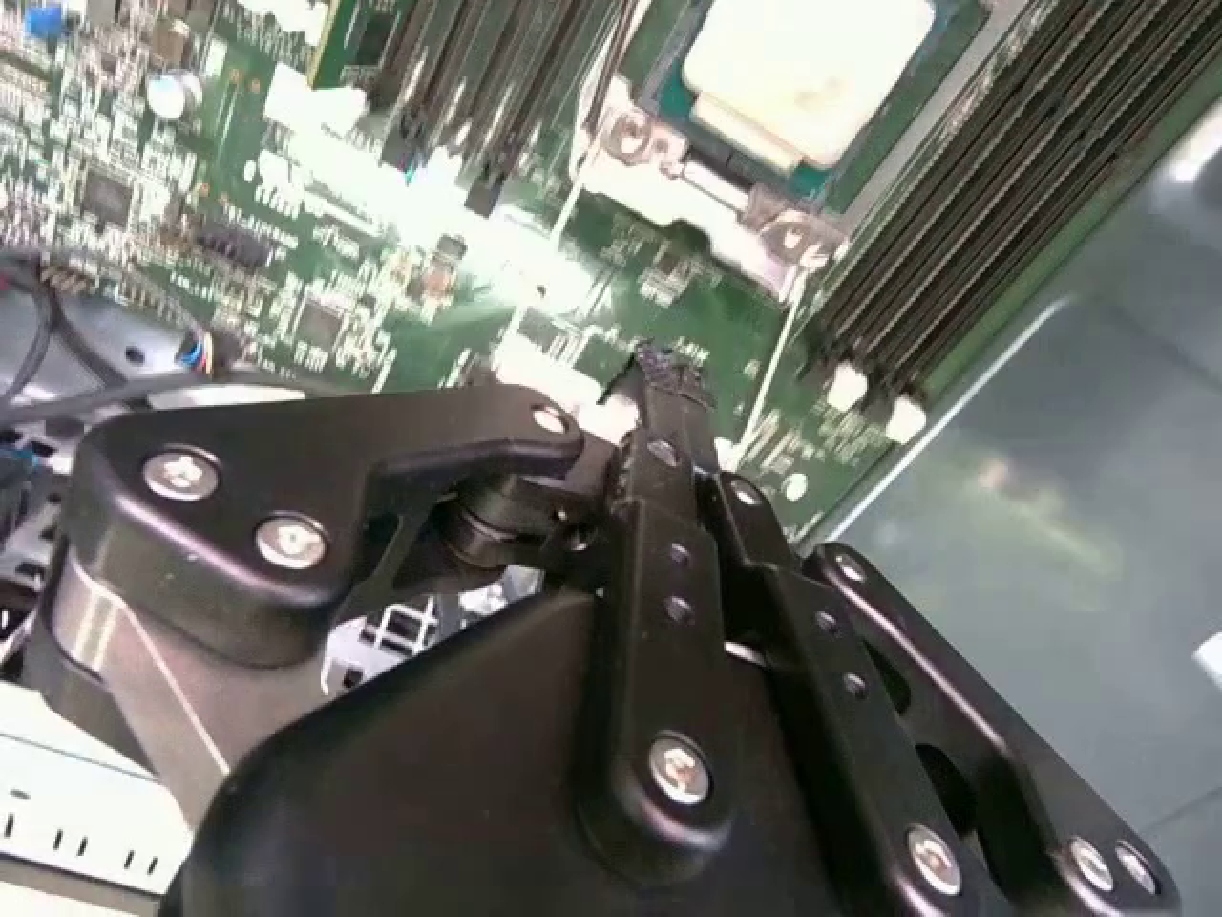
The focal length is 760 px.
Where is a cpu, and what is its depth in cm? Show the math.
Location: (812, 73)
Edge pixels: (686, 87), (892, 87)
Size in pixels = 892 - 686 = 206 px
Real size: about 4.5 cm
Distance = focal length * real size / size in pixels = 760 * 4.5 / 206 = 16.6 cm
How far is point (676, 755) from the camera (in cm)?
6.4
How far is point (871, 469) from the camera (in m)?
0.23
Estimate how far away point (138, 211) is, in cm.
19.1
